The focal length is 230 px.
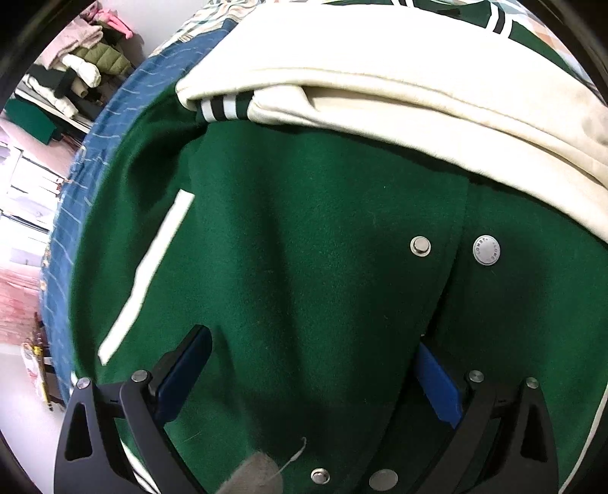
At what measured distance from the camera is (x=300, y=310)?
107mm

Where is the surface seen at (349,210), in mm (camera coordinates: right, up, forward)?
(22, 23, 111)

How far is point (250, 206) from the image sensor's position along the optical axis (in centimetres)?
11.9

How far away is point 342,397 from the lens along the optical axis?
0.090 metres

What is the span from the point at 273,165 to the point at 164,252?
93 millimetres

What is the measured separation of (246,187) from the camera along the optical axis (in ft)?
0.403

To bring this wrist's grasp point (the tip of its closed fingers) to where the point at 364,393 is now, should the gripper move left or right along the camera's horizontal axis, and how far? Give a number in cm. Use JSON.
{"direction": "right", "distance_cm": 2.6}

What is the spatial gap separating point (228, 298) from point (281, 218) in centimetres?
4.9

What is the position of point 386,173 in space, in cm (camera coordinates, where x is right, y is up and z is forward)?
(4.3, 4.5, 11.4)

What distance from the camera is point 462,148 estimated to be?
0.315ft

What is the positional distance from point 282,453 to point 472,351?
0.104 meters

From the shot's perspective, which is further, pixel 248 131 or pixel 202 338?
pixel 248 131

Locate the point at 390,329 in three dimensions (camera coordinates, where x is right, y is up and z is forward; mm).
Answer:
(37, -32, 95)

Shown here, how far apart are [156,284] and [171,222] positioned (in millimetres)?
44

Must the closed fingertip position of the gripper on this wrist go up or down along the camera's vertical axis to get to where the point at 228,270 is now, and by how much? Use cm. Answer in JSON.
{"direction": "up", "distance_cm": 2.8}

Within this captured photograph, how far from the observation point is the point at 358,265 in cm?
10.4

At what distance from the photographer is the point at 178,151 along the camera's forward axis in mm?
161

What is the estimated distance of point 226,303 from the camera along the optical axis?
11.0cm

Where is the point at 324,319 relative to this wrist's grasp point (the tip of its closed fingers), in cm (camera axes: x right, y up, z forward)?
(0.9, 0.7, -2.9)

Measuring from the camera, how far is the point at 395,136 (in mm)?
107

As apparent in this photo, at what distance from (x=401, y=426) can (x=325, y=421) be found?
0.125 ft

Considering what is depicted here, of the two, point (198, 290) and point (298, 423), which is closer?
point (298, 423)

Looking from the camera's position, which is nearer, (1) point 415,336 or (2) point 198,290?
(1) point 415,336

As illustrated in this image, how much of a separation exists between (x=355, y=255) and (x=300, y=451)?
0.330 feet

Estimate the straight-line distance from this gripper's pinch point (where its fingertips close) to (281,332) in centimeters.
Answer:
3.0
